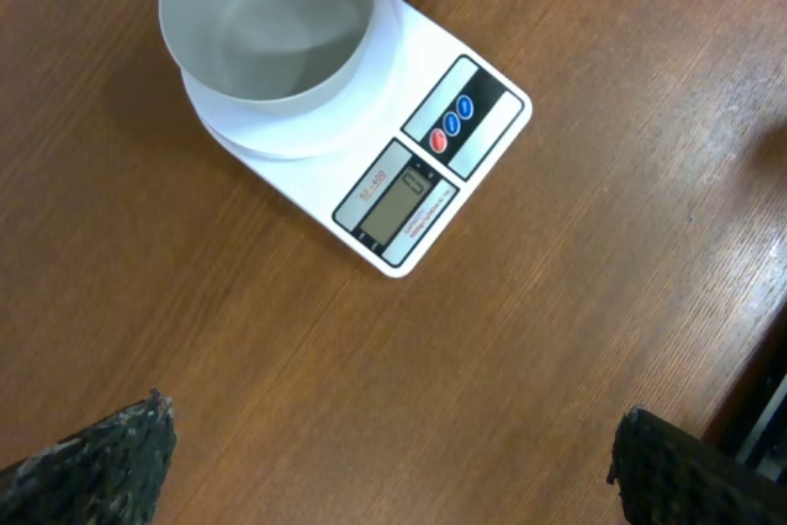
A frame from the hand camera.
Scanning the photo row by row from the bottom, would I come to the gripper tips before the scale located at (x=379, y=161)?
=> yes
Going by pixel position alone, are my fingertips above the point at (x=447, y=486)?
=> yes
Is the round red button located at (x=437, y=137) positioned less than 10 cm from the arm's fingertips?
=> no
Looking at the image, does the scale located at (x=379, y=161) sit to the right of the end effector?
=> no
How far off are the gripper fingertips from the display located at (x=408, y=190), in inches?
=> 9.1 in
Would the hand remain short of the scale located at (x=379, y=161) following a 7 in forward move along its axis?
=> yes
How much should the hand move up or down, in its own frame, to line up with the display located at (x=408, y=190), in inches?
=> down by 0.8 in
